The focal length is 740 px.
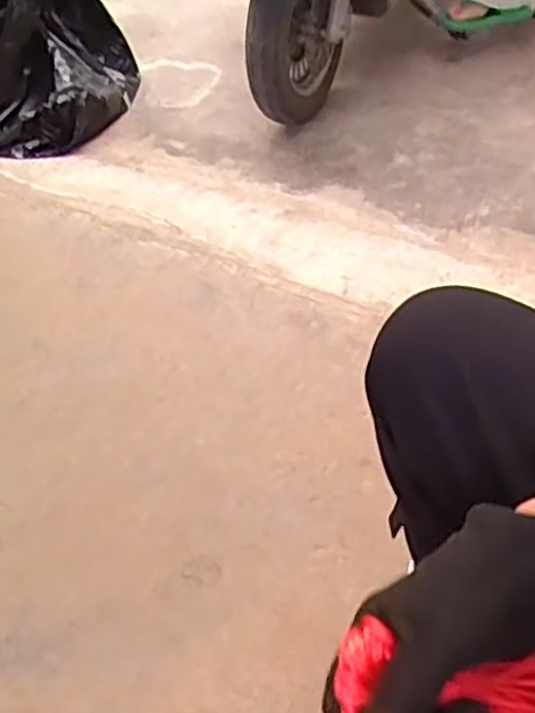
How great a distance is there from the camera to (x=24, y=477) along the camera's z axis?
101.8cm

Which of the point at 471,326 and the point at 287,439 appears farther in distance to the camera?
the point at 287,439

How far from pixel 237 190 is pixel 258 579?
845 mm

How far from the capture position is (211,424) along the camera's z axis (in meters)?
1.087

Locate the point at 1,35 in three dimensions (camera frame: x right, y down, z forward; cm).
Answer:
(-57.3, -69.2, 159.3)

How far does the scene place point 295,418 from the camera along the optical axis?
1060mm

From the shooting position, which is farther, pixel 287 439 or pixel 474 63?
pixel 474 63

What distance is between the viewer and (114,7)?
2.158 metres

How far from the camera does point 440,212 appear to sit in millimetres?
1397

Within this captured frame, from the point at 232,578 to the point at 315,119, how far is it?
1041 mm

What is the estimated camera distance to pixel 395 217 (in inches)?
55.52

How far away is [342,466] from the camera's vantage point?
3.306 ft

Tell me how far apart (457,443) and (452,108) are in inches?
50.40

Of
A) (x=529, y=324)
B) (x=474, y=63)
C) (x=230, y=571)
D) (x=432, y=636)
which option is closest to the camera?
(x=432, y=636)

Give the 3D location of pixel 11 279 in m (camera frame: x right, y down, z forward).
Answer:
(-0.455, -0.137, 1.330)

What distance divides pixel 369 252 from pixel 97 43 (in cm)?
93.9

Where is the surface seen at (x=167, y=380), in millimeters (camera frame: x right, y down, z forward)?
(-152, 37, 1141)

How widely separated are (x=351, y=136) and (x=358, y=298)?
19.95 inches

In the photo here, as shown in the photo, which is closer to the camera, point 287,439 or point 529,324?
point 529,324

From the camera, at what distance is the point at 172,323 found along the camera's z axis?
122.7 centimetres

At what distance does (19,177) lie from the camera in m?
1.563

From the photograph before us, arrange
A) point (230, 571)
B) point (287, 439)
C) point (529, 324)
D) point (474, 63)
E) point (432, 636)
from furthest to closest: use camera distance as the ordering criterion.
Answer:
point (474, 63) → point (287, 439) → point (230, 571) → point (529, 324) → point (432, 636)

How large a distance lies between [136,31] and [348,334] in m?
1.338
